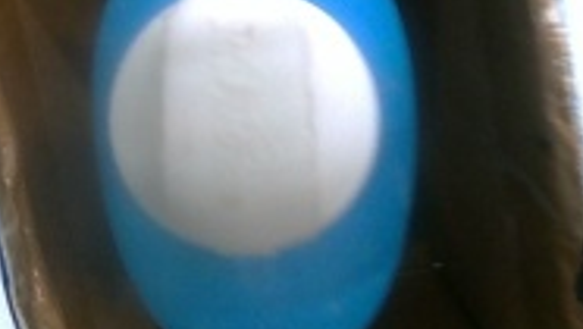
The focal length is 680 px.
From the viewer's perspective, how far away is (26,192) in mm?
117

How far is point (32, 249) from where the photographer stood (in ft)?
0.373

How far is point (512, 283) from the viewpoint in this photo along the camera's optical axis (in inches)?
5.76

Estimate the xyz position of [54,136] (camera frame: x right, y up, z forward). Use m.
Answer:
(-0.049, 0.006, 0.137)

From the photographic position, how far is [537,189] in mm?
122

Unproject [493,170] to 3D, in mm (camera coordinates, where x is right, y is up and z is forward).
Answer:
(40, -1, 144)

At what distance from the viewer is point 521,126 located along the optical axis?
12.4 centimetres

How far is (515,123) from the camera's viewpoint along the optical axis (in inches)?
4.99

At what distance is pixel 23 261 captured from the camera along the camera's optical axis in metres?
0.110

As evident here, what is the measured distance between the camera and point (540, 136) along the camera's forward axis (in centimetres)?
11.6

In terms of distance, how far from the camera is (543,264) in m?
0.130

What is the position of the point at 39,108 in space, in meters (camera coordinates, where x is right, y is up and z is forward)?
(-0.051, 0.011, 0.132)
